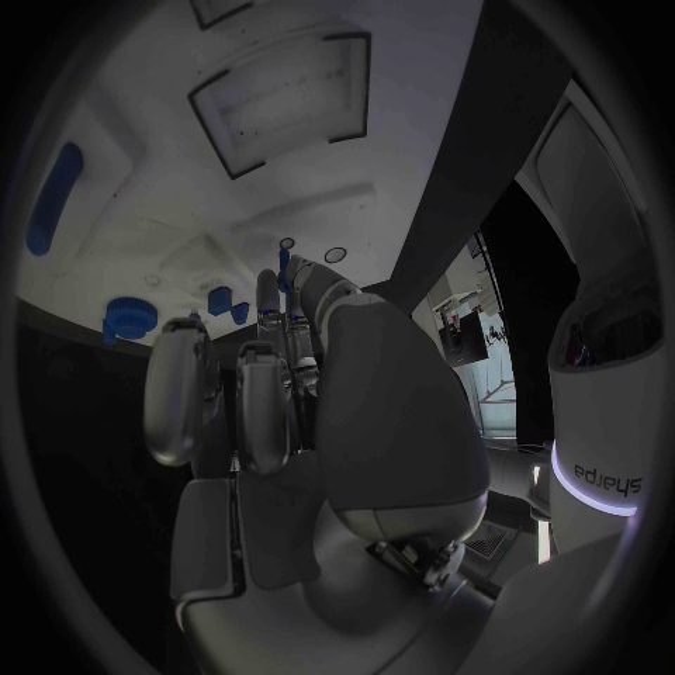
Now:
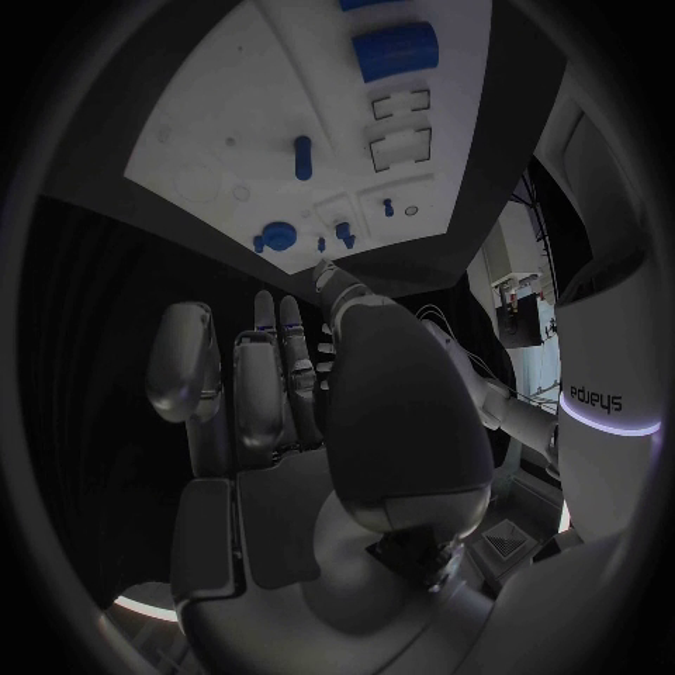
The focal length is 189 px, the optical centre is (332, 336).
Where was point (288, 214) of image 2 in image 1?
[128, 285]
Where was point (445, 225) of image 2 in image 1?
[389, 269]
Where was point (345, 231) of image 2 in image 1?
[224, 300]
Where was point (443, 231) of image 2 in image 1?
[386, 277]
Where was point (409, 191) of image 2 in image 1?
[328, 221]
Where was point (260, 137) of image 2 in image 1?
out of view
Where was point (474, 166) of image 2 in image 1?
[446, 171]
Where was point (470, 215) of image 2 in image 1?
[425, 252]
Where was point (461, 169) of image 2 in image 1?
[425, 175]
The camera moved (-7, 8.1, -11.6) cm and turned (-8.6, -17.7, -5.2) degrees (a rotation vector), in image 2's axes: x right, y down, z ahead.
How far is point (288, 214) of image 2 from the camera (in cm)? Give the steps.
Same point in image 1: (128, 285)
Lens distortion: too large to triangulate
Estimated depth ≈ 26.5 cm
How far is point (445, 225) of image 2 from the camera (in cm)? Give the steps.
Same point in image 1: (389, 269)
Lens distortion: too large to triangulate
Estimated depth ≈ 31.6 cm
